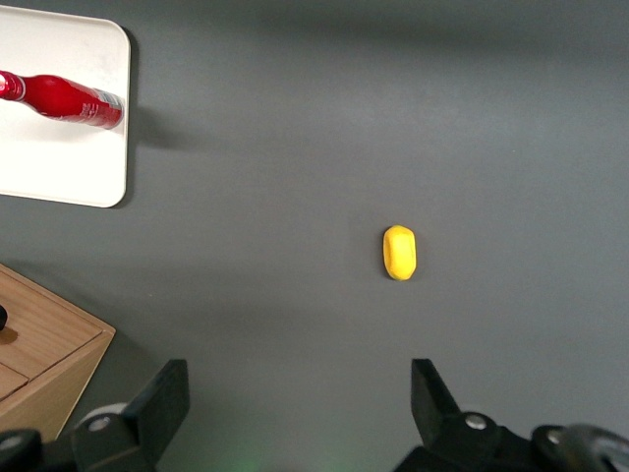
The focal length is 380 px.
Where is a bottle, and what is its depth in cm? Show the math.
Position in the image: (60, 98)
Edge pixels: (53, 118), (66, 78)
Size in the image = √((66 − 53)² + (118 − 78)²) = 42 px
True size ≈ 5.0 cm
Distance = focal length × true size / size in the image = 380 × 5.0 / 42 = 45.2 cm
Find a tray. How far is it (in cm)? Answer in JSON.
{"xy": [71, 162], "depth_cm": 57.1}
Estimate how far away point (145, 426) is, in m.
0.11
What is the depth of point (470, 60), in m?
0.54
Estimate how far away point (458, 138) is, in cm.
55.7
